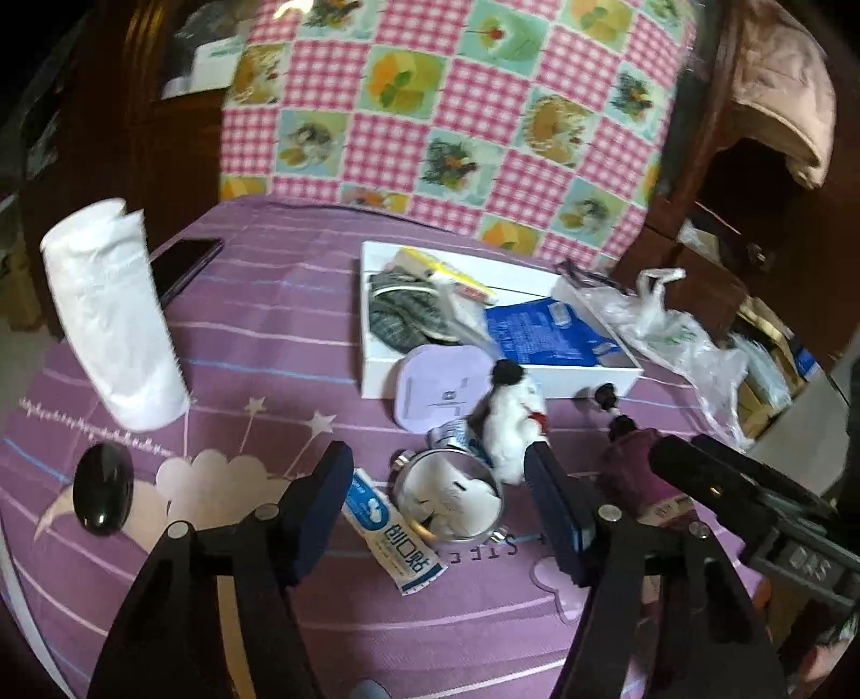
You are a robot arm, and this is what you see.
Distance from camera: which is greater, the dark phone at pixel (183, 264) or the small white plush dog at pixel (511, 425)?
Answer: The dark phone.
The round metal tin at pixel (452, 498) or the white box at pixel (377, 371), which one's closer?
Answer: The round metal tin.
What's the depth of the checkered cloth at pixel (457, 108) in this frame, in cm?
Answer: 38.6 centimetres.
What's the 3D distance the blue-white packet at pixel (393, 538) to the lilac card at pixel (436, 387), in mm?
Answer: 93 millimetres.
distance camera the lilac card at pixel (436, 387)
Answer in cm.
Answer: 20.2 centimetres.
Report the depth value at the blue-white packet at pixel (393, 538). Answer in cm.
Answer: 15.2 centimetres.
